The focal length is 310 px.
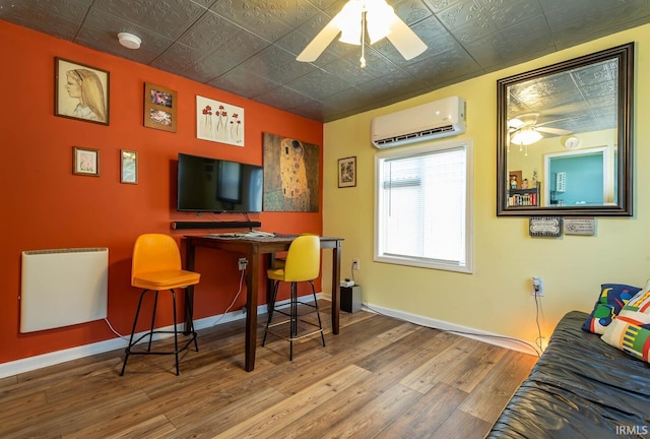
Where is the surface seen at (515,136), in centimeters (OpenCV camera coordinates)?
(163, -71, 268)

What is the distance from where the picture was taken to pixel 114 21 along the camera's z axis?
6.98 feet

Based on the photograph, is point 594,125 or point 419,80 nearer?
point 594,125

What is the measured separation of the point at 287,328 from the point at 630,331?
8.31ft

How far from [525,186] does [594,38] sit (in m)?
1.13

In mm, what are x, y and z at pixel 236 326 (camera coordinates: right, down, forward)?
(-910, 1097, 3213)

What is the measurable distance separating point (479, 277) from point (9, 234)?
3.72 meters

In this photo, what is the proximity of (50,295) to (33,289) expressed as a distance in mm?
108

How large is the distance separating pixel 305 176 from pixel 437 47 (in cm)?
221

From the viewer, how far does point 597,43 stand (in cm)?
229

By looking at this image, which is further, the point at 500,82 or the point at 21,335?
the point at 500,82

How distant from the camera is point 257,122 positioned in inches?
142

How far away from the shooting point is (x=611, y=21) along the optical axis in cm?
209

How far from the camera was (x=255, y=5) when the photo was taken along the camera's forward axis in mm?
1953

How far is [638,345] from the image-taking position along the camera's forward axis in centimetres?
152

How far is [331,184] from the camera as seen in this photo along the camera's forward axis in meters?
4.28

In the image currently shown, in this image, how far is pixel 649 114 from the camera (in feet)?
6.95

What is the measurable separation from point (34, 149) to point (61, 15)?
0.93 m

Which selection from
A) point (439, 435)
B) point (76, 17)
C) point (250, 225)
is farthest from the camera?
point (250, 225)

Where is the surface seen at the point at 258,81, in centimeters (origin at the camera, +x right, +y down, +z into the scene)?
(-64, -133, 304)

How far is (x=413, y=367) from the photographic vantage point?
7.81 ft

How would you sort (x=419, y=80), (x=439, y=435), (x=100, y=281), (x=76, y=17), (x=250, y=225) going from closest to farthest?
(x=439, y=435)
(x=76, y=17)
(x=100, y=281)
(x=419, y=80)
(x=250, y=225)

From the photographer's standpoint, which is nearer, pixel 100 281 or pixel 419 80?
pixel 100 281
